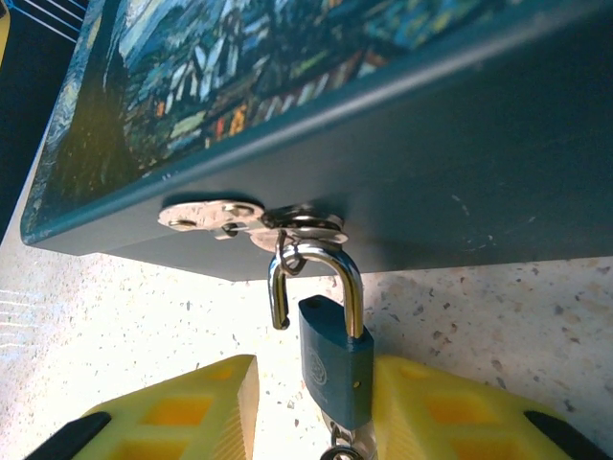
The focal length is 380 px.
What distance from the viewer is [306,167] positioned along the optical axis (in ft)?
0.15

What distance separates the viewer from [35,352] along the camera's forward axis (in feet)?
1.00

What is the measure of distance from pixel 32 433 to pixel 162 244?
0.26 metres

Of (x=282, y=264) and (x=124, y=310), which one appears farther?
(x=124, y=310)

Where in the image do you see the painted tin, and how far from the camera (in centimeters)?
[460, 163], 4.3 centimeters

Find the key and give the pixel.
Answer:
(342, 448)

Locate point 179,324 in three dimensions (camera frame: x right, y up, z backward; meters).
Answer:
(-0.060, -0.043, -0.176)

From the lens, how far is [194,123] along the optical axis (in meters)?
0.05

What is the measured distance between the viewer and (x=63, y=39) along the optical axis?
0.60 meters

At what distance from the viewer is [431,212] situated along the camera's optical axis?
0.06 metres

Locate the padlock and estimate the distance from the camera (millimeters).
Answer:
[335,360], 85 millimeters

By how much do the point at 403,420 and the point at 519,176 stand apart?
0.139 ft

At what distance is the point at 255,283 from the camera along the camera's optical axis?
148mm

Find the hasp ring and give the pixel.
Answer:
[280, 248]

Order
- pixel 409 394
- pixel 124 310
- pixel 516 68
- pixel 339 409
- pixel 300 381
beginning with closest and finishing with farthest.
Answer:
pixel 516 68 → pixel 409 394 → pixel 339 409 → pixel 300 381 → pixel 124 310

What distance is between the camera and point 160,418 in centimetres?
7.1

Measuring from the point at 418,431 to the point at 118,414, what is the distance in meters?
0.05

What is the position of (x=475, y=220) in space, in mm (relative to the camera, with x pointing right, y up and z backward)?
(29, 2, -64)

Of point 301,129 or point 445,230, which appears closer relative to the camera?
point 301,129

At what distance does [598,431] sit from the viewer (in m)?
0.07

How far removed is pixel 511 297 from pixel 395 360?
0.103 feet
